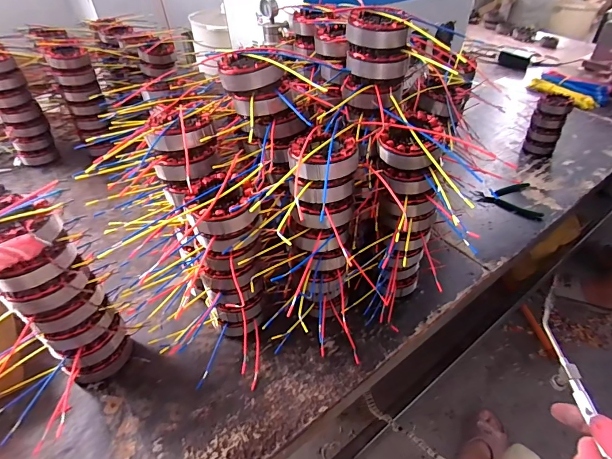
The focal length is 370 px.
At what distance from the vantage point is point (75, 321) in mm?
483

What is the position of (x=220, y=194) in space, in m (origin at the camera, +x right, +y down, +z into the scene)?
(-0.100, -0.042, 0.450)

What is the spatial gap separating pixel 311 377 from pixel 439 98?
0.469 metres

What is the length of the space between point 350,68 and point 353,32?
0.147 feet

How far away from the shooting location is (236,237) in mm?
459

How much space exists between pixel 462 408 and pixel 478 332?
8.85 inches

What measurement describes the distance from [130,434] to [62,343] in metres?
0.147

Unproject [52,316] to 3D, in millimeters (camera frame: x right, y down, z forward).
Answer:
(-293, 101, 455)

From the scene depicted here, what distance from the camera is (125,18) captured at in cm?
109.5

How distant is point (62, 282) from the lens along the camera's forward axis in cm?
44.4

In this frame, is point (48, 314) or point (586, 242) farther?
point (586, 242)

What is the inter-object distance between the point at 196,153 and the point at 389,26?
30.6 cm

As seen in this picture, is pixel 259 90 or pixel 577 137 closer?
pixel 259 90

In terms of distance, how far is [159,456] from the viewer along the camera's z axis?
473mm

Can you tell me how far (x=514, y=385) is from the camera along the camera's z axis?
104.7cm

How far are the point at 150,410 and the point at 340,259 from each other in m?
0.331

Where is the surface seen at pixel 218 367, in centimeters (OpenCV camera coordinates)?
(-12.8, 20.5, 56.0)

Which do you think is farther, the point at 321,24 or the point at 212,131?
the point at 321,24

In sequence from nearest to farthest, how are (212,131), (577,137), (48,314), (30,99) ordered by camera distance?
(48,314) → (212,131) → (30,99) → (577,137)

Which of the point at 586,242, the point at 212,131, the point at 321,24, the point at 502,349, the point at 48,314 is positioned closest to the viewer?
the point at 48,314

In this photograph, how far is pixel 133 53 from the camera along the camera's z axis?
0.961 metres

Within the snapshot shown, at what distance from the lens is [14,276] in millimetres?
411

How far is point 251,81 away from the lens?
0.489 m
